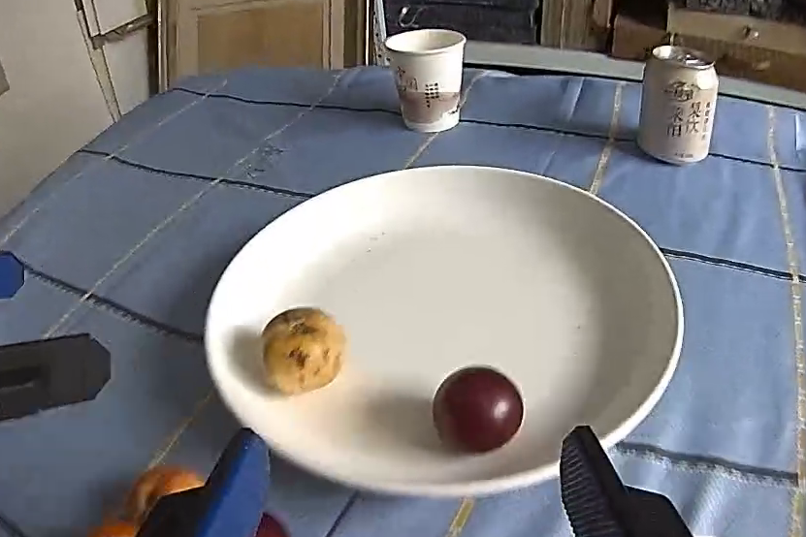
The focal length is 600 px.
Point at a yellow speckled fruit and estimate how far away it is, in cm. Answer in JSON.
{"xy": [303, 350], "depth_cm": 27.4}
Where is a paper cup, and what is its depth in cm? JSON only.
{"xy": [426, 80], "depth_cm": 50.6}
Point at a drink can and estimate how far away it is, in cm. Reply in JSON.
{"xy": [678, 105], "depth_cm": 43.0}
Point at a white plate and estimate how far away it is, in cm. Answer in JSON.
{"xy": [472, 248], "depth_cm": 38.7}
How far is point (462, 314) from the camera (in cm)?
34.6
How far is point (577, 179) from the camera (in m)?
0.46
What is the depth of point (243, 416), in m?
0.26
